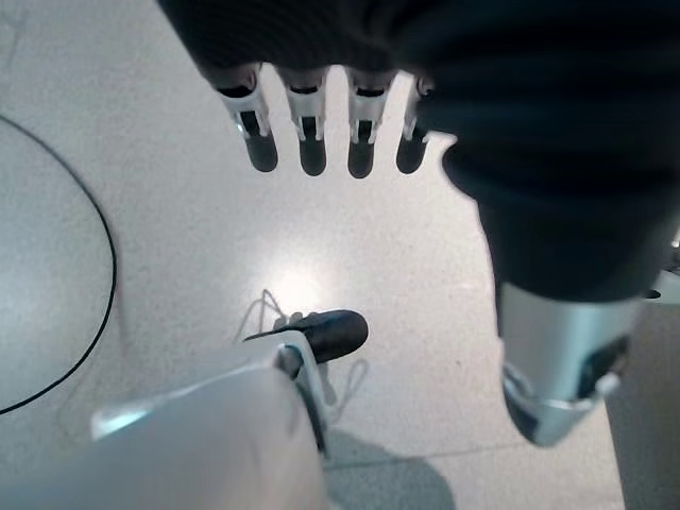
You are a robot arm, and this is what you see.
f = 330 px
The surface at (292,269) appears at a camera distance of 535 mm.
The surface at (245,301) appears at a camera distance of 511 mm.
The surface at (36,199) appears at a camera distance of 515 mm.
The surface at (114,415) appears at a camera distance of 194 mm.
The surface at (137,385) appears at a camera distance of 464 mm.
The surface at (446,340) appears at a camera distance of 528 mm.
